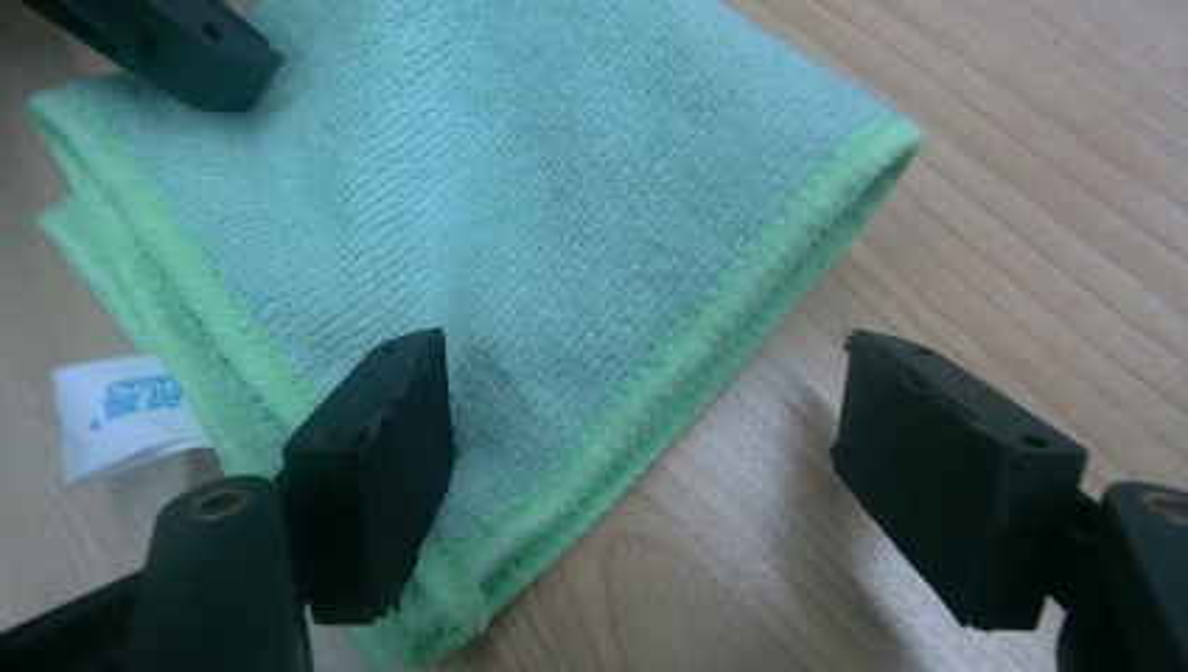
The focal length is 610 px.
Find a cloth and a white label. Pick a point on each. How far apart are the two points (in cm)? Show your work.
Cloth: pixel (491, 180), depth ≈ 9.8 cm
White label: pixel (127, 413), depth ≈ 10.1 cm
Difference in the image plane ≈ 7.2 cm
Depth difference = 10.1 − 9.8 = 0.3 cm
Distance = √(difference in the image plane² + depth difference²) = √(7.2² + 0.3²) = 7.2 cm
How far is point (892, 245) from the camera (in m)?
0.125
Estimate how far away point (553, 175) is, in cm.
9.5
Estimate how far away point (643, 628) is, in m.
0.100
